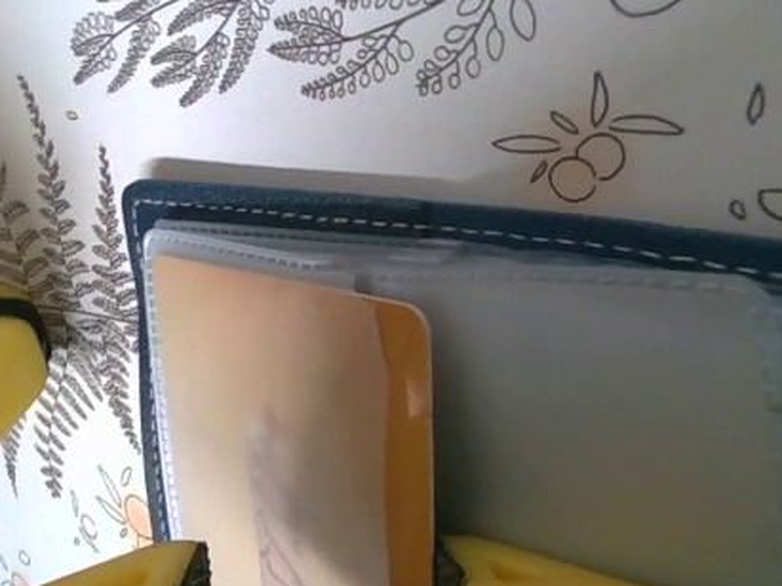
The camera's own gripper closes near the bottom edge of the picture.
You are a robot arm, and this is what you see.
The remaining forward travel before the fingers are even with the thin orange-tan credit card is 12 millimeters.
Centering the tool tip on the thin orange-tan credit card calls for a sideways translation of 3 millimeters to the left.
